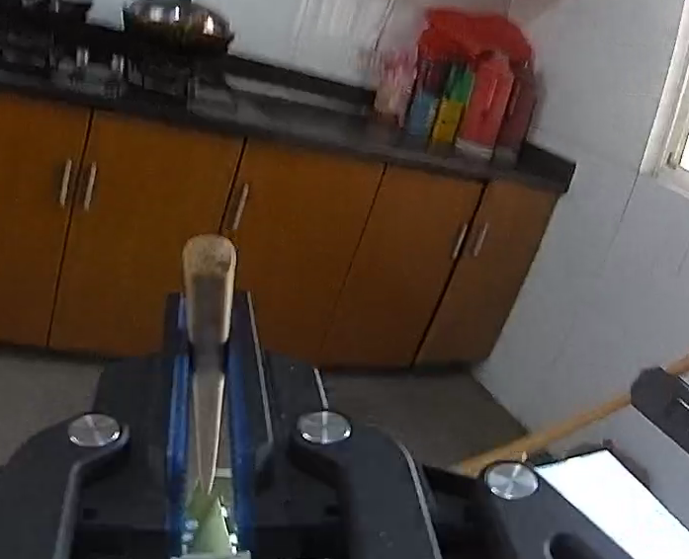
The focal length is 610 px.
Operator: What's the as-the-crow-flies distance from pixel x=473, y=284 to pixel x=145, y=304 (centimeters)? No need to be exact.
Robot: 108 cm.
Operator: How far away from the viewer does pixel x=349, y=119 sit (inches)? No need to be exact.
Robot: 75 in.
